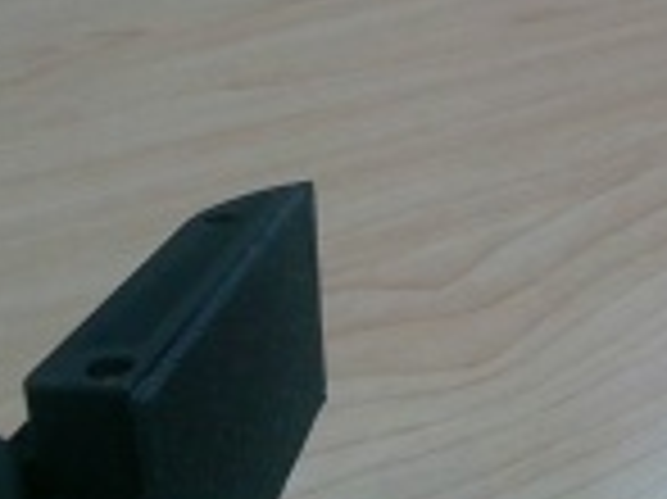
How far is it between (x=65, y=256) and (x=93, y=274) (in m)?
0.011

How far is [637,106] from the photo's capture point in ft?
0.846

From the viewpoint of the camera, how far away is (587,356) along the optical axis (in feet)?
0.624

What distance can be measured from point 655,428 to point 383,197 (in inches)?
3.71

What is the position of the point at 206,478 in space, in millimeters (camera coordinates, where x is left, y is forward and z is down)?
(9, 79, 17)

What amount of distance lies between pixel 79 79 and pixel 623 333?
0.621ft

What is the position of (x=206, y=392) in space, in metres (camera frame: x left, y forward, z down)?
(0.009, 0.078, 0.010)

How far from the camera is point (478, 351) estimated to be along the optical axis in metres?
0.196

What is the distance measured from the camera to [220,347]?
80mm

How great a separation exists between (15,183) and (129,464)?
211 millimetres

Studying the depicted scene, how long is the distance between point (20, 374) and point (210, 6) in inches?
6.61

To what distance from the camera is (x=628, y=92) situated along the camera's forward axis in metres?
0.264

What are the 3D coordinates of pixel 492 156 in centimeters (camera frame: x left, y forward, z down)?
(-4.1, 24.8, -2.4)

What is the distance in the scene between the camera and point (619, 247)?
0.700ft

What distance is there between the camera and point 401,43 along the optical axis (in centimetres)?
30.4

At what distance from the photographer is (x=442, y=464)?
17.6 centimetres

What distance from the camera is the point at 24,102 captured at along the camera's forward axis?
11.96 inches
